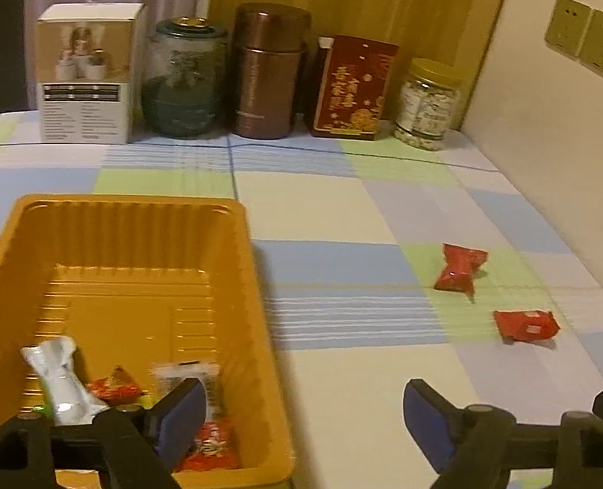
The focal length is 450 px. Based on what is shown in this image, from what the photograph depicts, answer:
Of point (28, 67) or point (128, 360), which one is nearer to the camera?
point (128, 360)

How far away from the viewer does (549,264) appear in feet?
1.798

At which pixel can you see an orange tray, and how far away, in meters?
(125, 233), 0.399 meters

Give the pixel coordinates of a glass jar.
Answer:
[185, 76]

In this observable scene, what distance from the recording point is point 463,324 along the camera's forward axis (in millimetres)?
430

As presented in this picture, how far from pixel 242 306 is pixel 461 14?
0.689 metres

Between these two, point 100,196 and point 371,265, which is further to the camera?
point 371,265

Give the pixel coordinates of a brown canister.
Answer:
(271,70)

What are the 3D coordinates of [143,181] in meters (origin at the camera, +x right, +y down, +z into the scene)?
(-0.196, -0.081, 0.538)

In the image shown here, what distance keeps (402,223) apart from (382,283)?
127 mm

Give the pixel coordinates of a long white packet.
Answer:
(61, 379)

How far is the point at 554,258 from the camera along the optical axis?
564 mm

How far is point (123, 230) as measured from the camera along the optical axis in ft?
1.303

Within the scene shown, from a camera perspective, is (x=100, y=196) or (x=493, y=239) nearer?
(x=100, y=196)

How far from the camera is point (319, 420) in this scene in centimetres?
32.1

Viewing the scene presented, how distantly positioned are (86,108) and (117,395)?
1.418 ft

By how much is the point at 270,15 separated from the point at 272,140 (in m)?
0.193

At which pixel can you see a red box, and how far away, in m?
(355,86), 0.667 m

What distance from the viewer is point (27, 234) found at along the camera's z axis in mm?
351

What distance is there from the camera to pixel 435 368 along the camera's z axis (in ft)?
1.246

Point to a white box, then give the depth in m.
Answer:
(88, 73), 0.524 m

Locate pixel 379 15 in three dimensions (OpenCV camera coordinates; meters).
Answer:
(0.129, -0.391, 0.691)

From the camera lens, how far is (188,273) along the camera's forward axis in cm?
42.5
